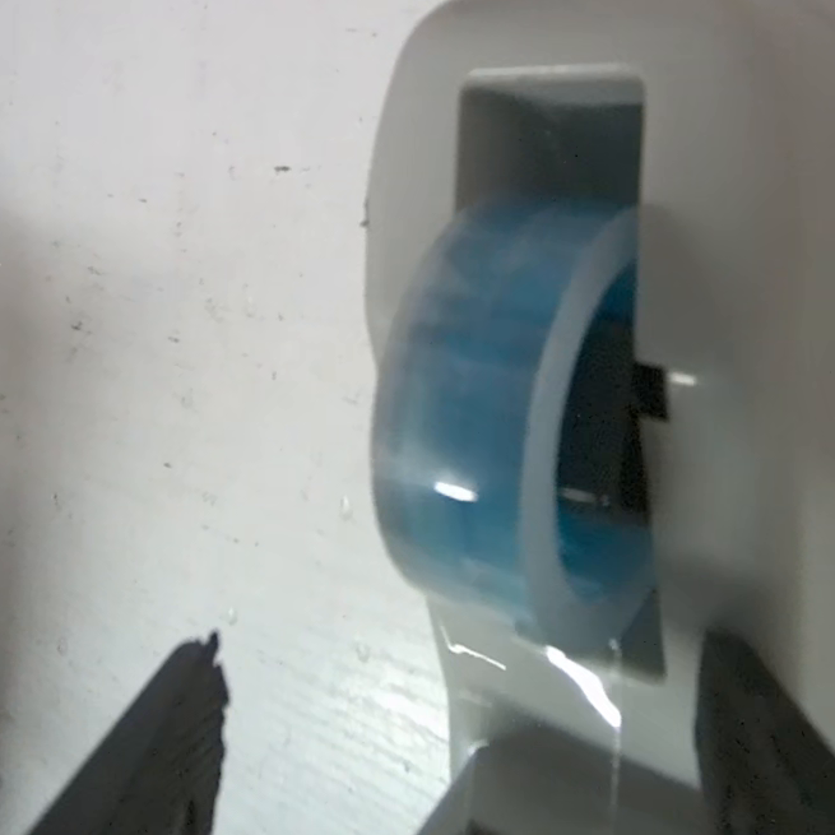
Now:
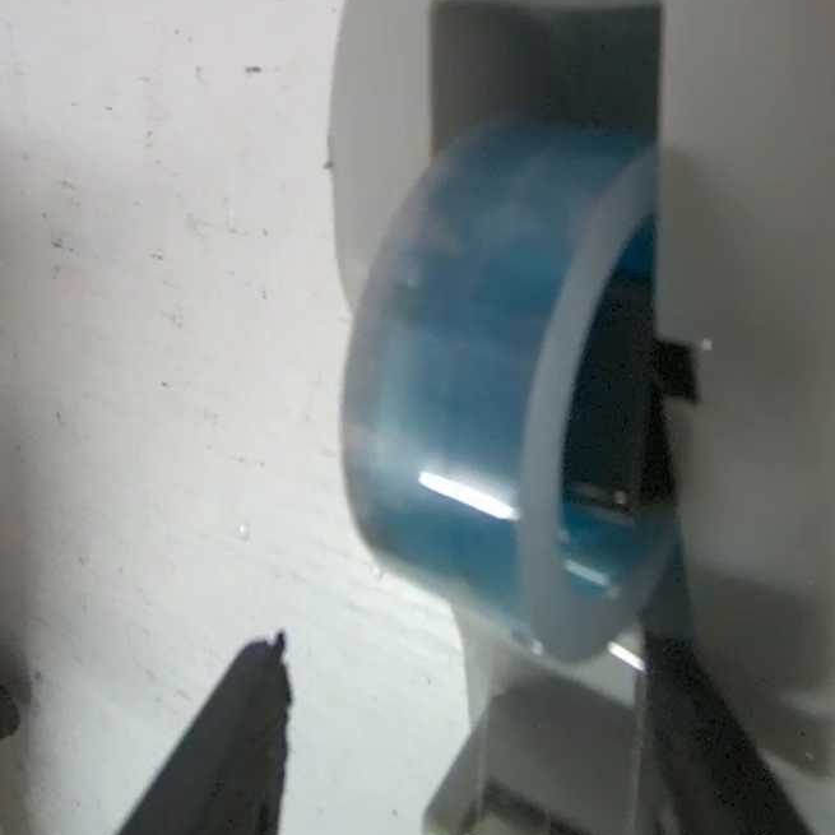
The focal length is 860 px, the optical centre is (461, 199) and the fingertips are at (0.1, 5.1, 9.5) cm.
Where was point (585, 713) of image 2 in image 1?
[564, 758]
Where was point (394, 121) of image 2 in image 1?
[424, 185]
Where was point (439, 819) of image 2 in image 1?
out of view
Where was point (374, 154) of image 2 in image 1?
[404, 215]
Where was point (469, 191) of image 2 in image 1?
[481, 244]
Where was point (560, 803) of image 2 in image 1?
out of view
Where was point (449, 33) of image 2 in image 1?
[472, 117]
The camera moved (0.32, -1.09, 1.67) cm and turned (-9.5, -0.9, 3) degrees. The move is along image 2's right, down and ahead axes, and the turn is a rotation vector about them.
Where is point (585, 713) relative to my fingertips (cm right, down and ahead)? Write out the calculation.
Same point in image 1: (564, 758)
Lens distortion: small
Corrected for the turn = (564, 758) rotated by (9.5, 0.9, -3) degrees = (592, 569)
Parallax in y = 569 - 713 = -144 px
Pixels from centre = 569 - 199 = 370 px
Depth = (focal length × move down - pixels from centre × move ahead) / parallax = (860 × (-1.09) - 370 × 1.67) / (-144) = (-937.4 - 617.9) / (-144) = -1555.3 / (-144) = 10.8 cm
Right of the camera ≈ 1.6 cm
Down from the camera ≈ 6.0 cm
From the fingertips = (right, down, depth) - fingertips = (1.6, 6.0, 10.8) - (0.1, 5.1, 9.5) = (1.5, 0.9, 1.3) cm
Between the fingers? maybe
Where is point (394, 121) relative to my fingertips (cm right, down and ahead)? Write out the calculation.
Same point in image 1: (424, 185)
Lens distortion: small
Corrected for the turn = (424, 185) rotated by (9.5, 0.9, -3) degrees = (433, 42)
Parallax in y = 42 - 121 = -79 px
Pixels from centre = 42 - 199 = -157 px
Depth = (focal length × move down - pixels from centre × move ahead) / parallax = (860 × (-1.09) - (-157) × 1.67) / (-79) = (-937.4 - (-262.19)) / (-79) = -675.21 / (-79) = 8.5 cm
Right of the camera = (x - centre x) × depth / focal length = (394 - 461) × 8.5 / 860 = -0.7 cm
Down from the camera = (y - centre y) × depth / focal length = (121 - 199) × 8.5 / 860 = -0.8 cm
From the fingertips = (right, down, depth) - fingertips = (-0.7, -0.8, 8.5) - (0.1, 5.1, 9.5) = (-0.8, -5.9, -1.0) cm
Between the fingers? no
